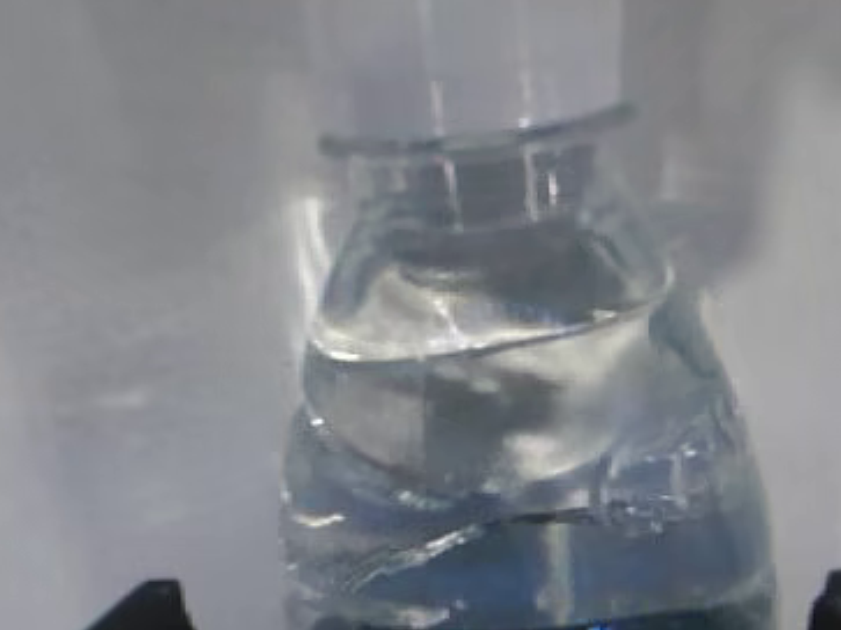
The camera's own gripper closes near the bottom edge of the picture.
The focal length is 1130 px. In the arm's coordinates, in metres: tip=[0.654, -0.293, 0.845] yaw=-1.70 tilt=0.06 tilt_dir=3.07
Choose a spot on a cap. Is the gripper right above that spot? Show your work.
Cap: pixel (459, 22)
Spot straight below the gripper: (493, 606)
Offset right in the picture ≈ -0.004 m
Offset up in the picture ≈ 0.051 m
Picture right, in the arm's axes = (cos(yaw), sin(yaw)) = (cos(-1.70), sin(-1.70)) = (-0.129, -0.992)
Picture up, in the arm's axes = (-sin(yaw), cos(yaw)) = (0.992, -0.129)
Move = offset right × picture right + offset up × picture up = -0.004 × (-0.129, -0.992) + 0.051 × (0.992, -0.129) = (0.051, -0.003) m
New position = tip + move = (0.654, -0.293) + (0.051, -0.003) = (0.705, -0.296) m
Length of the move = √(0.051² + (-0.003)²) = 0.051 m
Lined up (within 0.02 m)? 0.051 ≥ 0.02, so no
